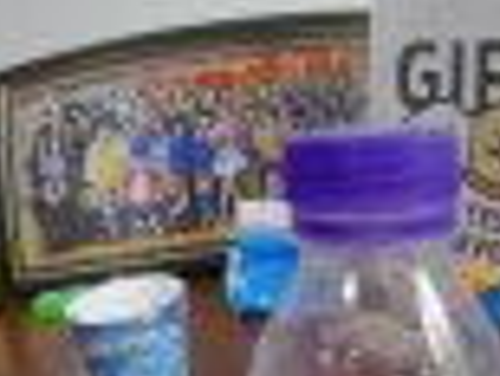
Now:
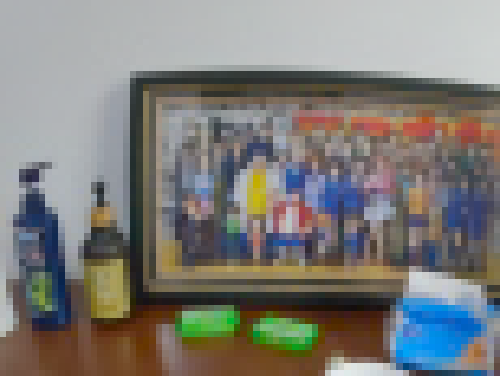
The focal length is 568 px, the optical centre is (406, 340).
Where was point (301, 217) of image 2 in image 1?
[151, 182]
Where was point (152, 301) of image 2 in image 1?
[21, 292]
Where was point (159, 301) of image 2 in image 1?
[27, 291]
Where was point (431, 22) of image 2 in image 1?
out of view
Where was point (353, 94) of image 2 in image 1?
[192, 48]
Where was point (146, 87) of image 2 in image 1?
[2, 82]
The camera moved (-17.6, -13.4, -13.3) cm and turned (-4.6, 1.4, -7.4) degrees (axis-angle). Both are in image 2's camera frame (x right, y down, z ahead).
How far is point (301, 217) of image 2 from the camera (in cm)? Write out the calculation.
In image 1: (151, 182)
Lens distortion: too large to triangulate
Estimated depth: about 79.5 cm
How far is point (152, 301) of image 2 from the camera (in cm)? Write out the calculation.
In image 1: (21, 292)
Lens distortion: too large to triangulate
Estimated depth: about 79.3 cm
